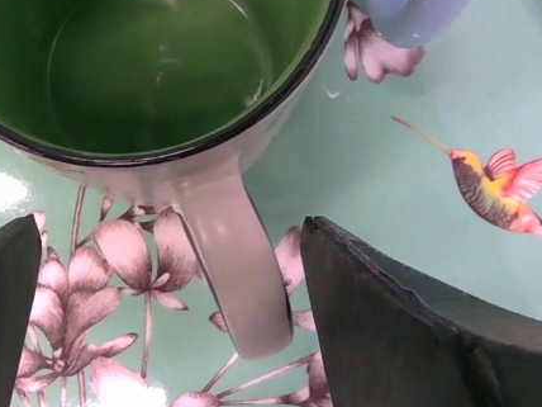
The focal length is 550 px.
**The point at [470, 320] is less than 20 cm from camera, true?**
Yes.

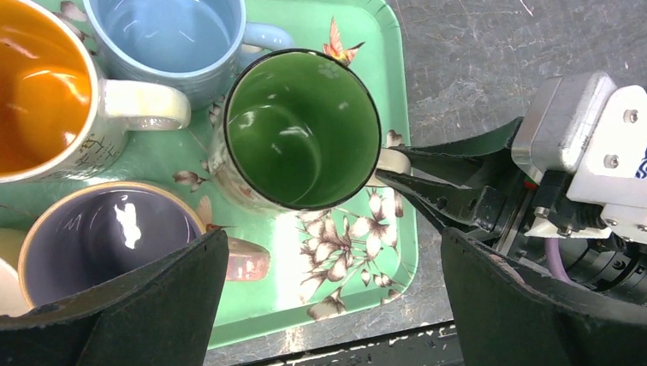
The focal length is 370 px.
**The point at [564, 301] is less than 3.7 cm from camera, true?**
No.

